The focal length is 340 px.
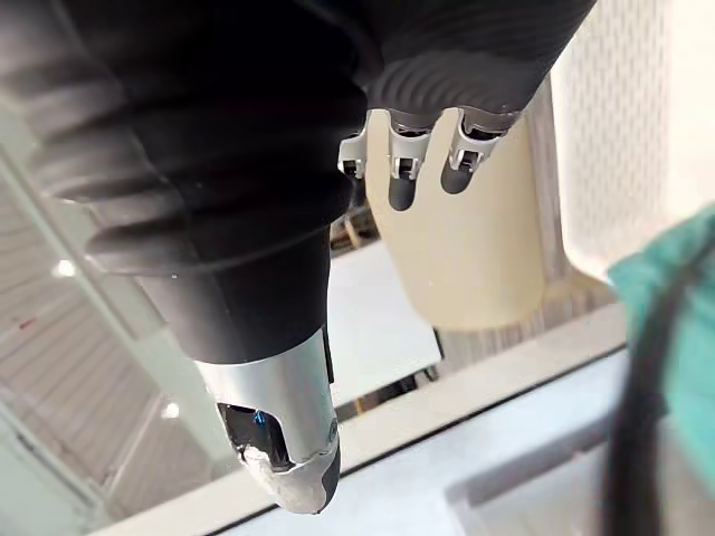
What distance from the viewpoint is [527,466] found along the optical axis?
17.88 inches

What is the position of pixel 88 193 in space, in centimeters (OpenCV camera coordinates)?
(-4.0, -1.4, 5.1)

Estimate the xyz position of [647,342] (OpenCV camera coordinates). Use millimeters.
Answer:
(166, 34, 187)

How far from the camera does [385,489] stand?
0.50 m

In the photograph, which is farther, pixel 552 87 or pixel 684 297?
pixel 552 87

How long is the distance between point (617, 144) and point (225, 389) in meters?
0.42

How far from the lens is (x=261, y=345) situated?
0.213 feet

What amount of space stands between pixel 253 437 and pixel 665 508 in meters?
0.50

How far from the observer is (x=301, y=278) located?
0.208 ft

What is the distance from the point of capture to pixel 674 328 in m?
0.17

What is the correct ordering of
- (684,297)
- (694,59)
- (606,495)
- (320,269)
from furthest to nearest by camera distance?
(606,495) > (694,59) > (684,297) > (320,269)

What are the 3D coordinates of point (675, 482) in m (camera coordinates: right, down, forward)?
(0.370, 0.229, 0.373)

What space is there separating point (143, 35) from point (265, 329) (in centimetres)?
4.7

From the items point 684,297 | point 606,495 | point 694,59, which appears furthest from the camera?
point 606,495

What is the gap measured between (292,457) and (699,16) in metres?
0.44

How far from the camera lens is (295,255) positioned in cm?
6.0

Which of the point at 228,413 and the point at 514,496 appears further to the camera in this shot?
the point at 514,496

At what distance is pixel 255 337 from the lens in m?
0.06

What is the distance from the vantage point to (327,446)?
8.9 centimetres

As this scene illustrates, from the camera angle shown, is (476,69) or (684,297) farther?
(684,297)

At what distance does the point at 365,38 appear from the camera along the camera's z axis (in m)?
0.06

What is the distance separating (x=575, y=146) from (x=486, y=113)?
321 millimetres

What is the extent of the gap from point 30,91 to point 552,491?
550mm
